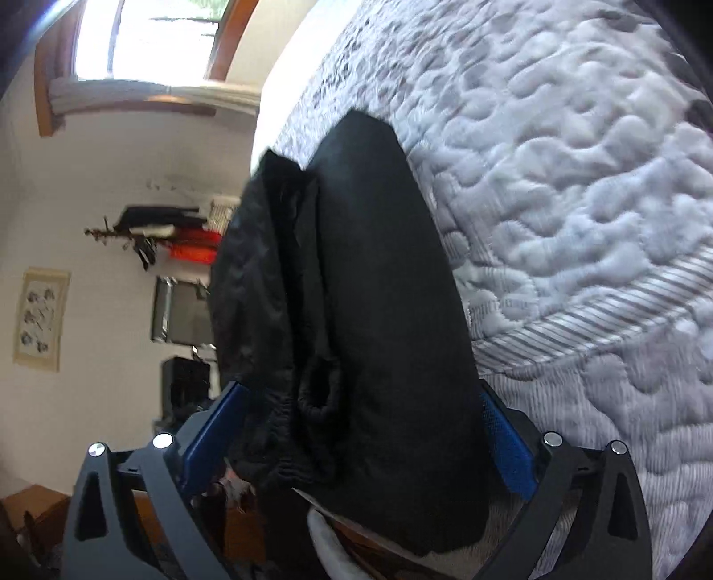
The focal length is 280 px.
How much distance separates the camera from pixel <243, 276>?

13.6 centimetres

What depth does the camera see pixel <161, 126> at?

148.1 centimetres

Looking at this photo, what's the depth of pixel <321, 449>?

10.7 centimetres

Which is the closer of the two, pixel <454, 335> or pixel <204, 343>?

Pixel <454, 335>

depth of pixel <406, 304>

9.3 centimetres

